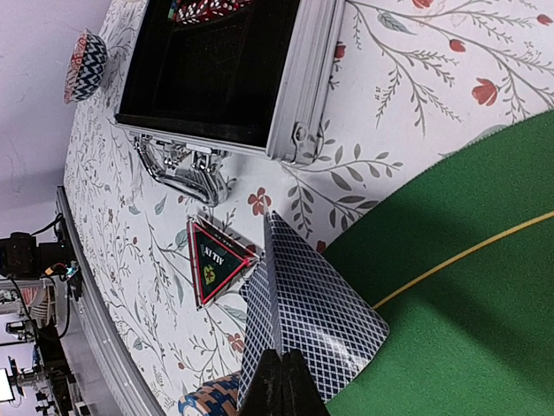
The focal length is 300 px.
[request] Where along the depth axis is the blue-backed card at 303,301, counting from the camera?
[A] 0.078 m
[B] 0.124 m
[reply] [B] 0.124 m
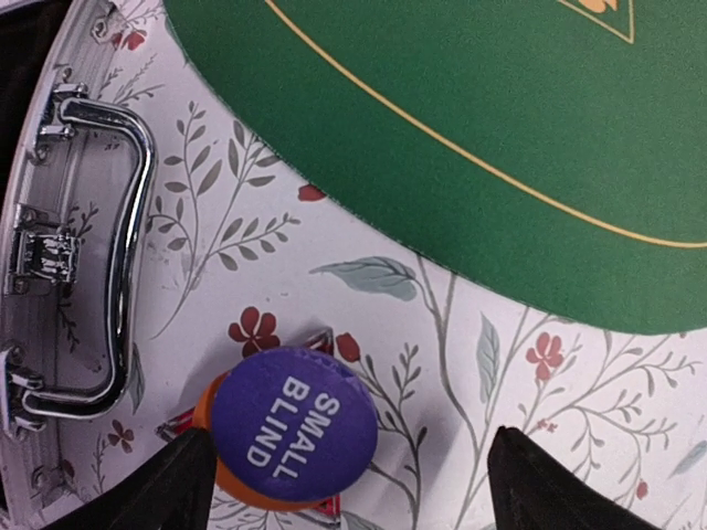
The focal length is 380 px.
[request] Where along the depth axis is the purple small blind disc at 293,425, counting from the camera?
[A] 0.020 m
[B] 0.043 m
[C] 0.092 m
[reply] [C] 0.092 m
